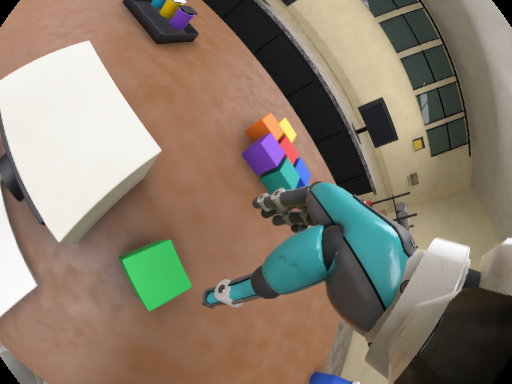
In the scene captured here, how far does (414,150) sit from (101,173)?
17.575 ft

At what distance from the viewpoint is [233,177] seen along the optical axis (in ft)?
1.048

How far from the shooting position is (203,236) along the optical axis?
0.806 ft

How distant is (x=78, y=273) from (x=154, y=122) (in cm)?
22.4

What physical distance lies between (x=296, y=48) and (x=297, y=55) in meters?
0.085

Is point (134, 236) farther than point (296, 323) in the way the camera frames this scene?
No

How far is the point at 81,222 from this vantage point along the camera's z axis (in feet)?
0.302

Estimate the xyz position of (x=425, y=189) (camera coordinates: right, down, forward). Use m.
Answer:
(4.906, -0.072, 3.701)

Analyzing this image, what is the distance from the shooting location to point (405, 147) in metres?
3.438

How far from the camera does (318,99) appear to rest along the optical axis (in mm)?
1829

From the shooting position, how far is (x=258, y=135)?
368mm

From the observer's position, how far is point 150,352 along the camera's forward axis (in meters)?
0.134

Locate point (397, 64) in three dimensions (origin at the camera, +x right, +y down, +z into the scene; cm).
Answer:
(304.2, -274.1, 241.0)

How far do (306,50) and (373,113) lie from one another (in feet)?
3.692

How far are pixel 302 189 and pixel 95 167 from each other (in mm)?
148

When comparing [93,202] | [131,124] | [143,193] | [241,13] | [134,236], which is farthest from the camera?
[241,13]

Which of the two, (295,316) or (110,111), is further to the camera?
(295,316)

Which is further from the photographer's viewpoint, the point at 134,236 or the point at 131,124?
the point at 134,236

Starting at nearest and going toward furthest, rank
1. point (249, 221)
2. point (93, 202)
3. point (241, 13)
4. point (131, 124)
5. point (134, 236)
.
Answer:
point (93, 202) → point (131, 124) → point (134, 236) → point (249, 221) → point (241, 13)

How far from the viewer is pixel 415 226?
3672 millimetres

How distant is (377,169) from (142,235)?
5.287 meters

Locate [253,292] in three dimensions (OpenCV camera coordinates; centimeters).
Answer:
(-0.1, 4.1, 6.7)

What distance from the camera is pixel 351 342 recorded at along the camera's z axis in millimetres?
2623
